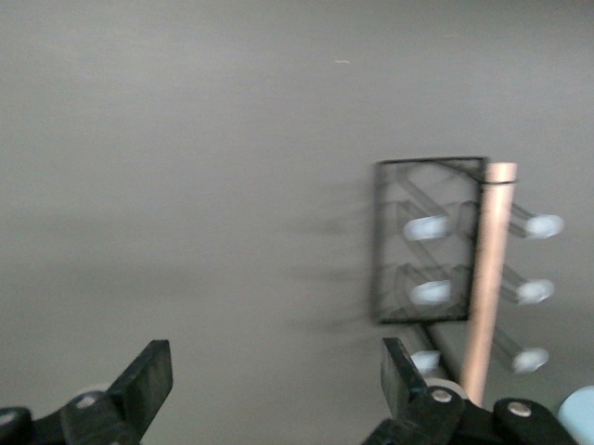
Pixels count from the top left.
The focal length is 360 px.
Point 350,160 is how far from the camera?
Point 350,160 lies at roughly 18.0 inches from the camera.
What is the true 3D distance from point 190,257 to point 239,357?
As the crow flies, point 190,257 to point 239,357 is 6.6 inches.
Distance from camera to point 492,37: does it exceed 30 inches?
No
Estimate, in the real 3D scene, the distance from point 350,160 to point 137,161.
The Euclidean distance from point 350,160 to point 137,161 measures 10.8 inches.
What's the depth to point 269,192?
Relative to the camera, point 269,192 sits at a depth of 18.5 inches.
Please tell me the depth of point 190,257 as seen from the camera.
The distance between the lens and point 190,257 is 19.4 inches.
